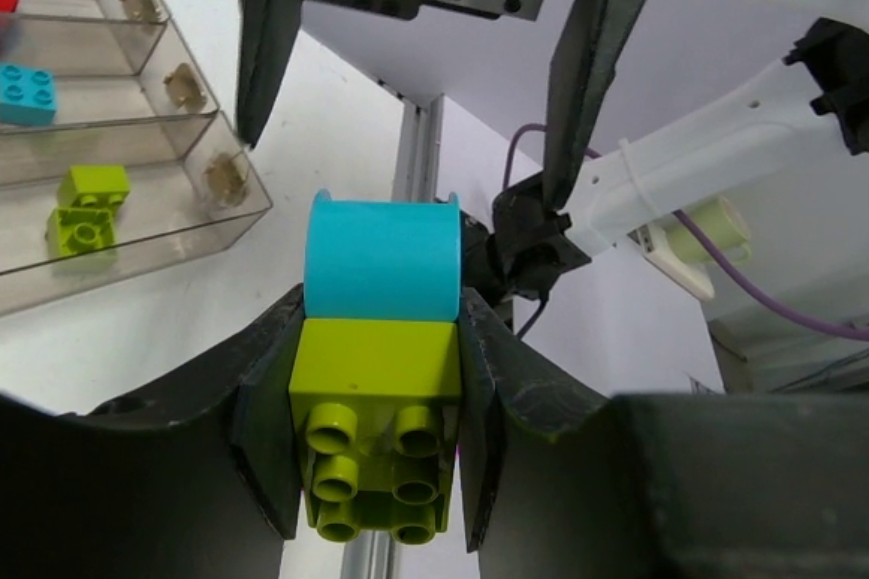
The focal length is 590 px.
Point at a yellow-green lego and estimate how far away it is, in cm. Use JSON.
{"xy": [376, 385], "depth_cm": 10.6}
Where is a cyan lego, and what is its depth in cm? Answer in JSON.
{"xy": [23, 89], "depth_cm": 36.5}
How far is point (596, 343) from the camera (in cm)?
72.2
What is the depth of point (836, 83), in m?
0.373
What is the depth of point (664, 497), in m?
0.035
